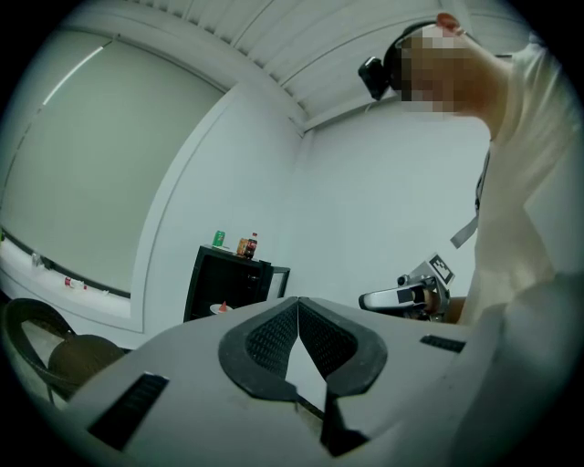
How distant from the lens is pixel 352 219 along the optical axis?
0.930m

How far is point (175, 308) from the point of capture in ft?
2.368

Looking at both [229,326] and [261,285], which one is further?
[261,285]

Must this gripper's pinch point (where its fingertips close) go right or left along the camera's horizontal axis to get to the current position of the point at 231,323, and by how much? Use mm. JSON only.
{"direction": "left", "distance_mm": 44}

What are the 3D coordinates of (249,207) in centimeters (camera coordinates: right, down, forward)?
(-39.6, -21.1, 115.7)

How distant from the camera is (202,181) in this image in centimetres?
87.2

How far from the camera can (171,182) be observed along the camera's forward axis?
2.319ft

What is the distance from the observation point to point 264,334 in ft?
0.219

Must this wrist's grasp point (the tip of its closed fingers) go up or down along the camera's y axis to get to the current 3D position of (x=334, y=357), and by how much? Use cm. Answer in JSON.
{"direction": "down", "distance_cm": 2.1}

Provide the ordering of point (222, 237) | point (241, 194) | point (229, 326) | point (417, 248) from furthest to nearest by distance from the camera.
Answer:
point (241, 194) > point (222, 237) > point (417, 248) > point (229, 326)

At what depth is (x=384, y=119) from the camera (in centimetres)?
98.9

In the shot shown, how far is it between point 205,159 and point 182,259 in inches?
29.82

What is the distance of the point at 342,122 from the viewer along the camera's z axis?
1.340m

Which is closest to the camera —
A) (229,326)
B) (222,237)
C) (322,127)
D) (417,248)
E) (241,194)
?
(229,326)

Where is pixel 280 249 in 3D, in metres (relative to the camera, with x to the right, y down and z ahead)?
(-0.135, 0.166, 1.267)

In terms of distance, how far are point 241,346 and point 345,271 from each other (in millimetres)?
893

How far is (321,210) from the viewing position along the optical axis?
1.125 metres

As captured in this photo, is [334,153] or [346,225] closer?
[346,225]

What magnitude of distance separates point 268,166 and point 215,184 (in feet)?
1.843

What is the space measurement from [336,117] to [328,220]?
4.560 ft

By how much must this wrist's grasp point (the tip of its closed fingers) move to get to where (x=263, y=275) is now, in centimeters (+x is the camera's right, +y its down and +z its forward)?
(-18.5, 19.4, 62.7)

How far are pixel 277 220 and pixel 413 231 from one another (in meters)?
1.125

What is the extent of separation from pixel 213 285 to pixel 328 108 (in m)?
2.194

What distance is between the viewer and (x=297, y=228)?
3.992 feet

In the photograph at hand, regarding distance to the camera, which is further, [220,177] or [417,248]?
[220,177]

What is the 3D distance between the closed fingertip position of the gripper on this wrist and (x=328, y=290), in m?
0.855

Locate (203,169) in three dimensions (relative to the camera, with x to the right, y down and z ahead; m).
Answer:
(-0.687, -0.467, 0.866)
